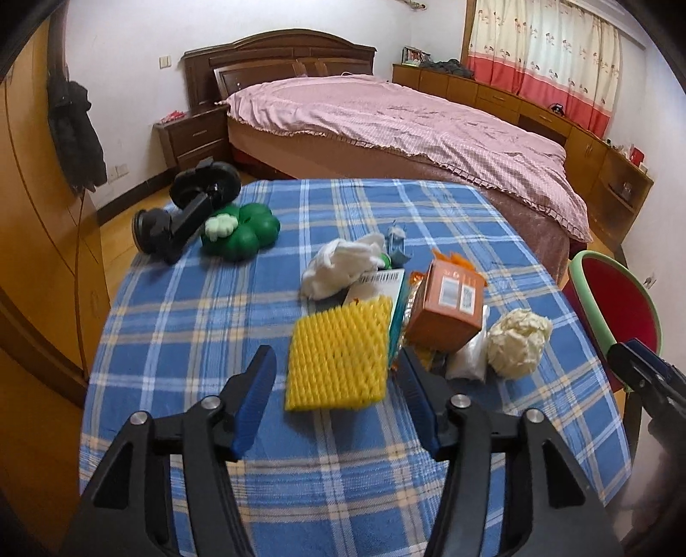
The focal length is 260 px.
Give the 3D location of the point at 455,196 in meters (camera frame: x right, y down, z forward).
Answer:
(0.195, -0.148, 0.399)

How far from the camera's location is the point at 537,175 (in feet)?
2.12

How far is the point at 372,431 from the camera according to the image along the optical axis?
167mm

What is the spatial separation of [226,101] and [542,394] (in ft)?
6.43

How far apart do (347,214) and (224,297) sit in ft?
0.63

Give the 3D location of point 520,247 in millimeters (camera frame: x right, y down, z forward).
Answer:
(262, -52, 315)

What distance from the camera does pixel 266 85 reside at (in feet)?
4.72

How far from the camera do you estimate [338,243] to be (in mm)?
236

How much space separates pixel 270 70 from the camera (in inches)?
59.65

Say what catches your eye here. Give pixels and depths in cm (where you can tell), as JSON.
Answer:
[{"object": "teal packet", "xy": [398, 303]}, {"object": "green toy", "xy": [239, 229], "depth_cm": 27.2}, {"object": "white tissue", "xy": [338, 265], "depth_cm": 21.8}, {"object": "orange box", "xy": [450, 306], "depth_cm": 15.7}, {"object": "yellow foam net", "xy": [341, 355]}, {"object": "clear wrapper", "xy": [467, 360]}]

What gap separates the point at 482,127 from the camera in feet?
3.66

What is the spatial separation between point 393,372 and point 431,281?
8.0 centimetres

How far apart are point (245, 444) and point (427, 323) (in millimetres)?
135

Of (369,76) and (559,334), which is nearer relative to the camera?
(559,334)

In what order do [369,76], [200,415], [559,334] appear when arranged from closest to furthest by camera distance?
[200,415], [559,334], [369,76]

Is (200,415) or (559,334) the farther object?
(559,334)

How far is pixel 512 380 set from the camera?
188 millimetres

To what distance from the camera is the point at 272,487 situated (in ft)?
0.44
